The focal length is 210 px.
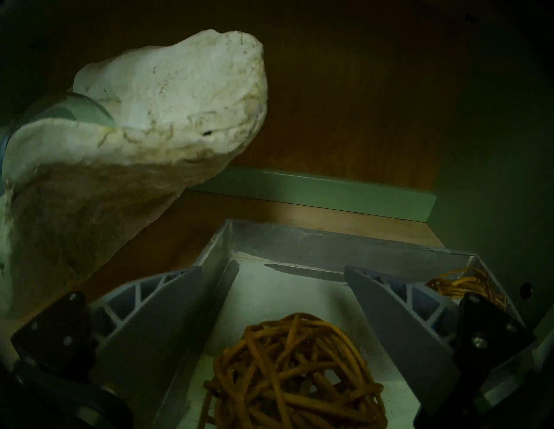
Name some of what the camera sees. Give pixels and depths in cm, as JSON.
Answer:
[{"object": "cream clam-shell bowl", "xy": [167, 98], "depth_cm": 13.9}, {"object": "square grey tray", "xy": [329, 245], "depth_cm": 20.5}]

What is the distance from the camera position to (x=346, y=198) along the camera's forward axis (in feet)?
1.130

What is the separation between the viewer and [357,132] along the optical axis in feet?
1.017

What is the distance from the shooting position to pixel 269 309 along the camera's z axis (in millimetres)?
178

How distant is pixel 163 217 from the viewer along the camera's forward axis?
0.966 feet

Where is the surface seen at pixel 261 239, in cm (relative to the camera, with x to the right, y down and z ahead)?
(-1.2, 2.7, 21.2)

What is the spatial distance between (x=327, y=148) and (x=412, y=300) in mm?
292

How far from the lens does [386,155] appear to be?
0.320 metres

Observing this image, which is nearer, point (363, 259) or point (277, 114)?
point (363, 259)

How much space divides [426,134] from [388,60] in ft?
0.408

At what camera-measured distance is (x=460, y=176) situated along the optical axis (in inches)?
10.36

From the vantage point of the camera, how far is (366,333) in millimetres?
162

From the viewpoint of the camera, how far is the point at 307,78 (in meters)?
0.285

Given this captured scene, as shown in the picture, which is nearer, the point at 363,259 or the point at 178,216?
the point at 363,259

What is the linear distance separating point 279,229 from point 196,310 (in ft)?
0.330

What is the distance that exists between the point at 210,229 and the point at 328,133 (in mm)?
227

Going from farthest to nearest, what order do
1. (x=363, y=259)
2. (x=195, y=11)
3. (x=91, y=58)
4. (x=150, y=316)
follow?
(x=91, y=58) → (x=195, y=11) → (x=363, y=259) → (x=150, y=316)

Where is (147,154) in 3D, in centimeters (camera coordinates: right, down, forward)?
(-4.7, -2.2, 7.4)
